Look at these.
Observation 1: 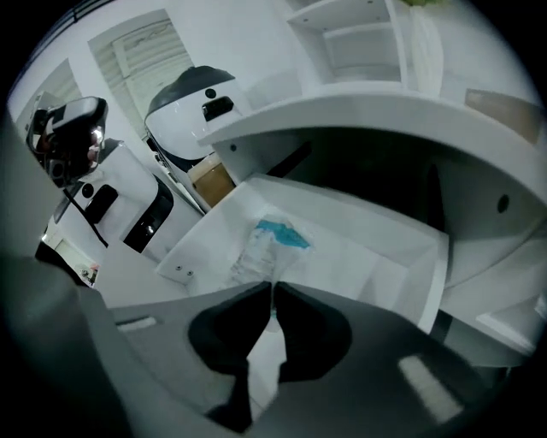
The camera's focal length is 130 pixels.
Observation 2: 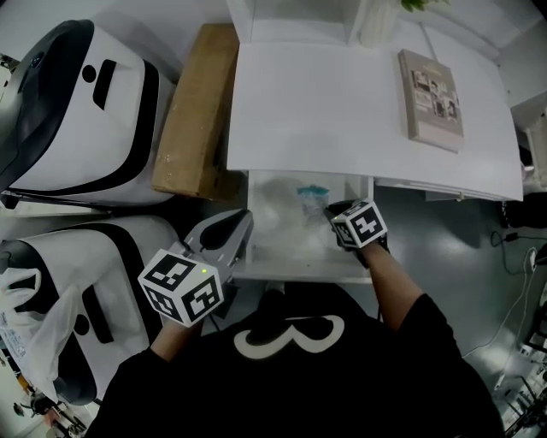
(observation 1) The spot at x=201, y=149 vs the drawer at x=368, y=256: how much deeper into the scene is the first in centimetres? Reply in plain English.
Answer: Roughly 32.8 centimetres.
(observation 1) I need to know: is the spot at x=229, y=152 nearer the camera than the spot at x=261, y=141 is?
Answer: Yes
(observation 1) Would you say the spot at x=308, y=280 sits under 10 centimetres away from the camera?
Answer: No
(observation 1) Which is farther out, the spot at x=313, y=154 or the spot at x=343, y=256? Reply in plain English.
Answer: The spot at x=313, y=154 is more distant.
